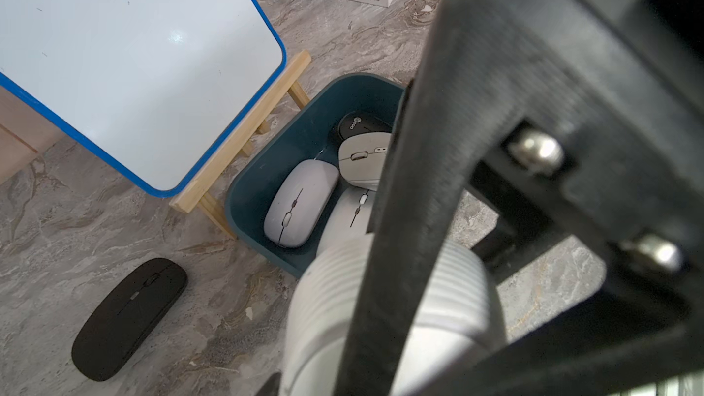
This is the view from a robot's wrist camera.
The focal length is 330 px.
Which side of the black mouse at 132,309, left or right from the camera's view, can a gripper come in from sideways with no risk of bumping the white mouse at 302,197? left
Tap the white mouse at 302,197 on its side farthest from the black mouse at 132,309. Does it scoot right or left as the camera sees it? left
Scanning this photo from top to bottom, which of the white mouse at 302,197 or the black mouse at 132,309 do you reach last? the black mouse
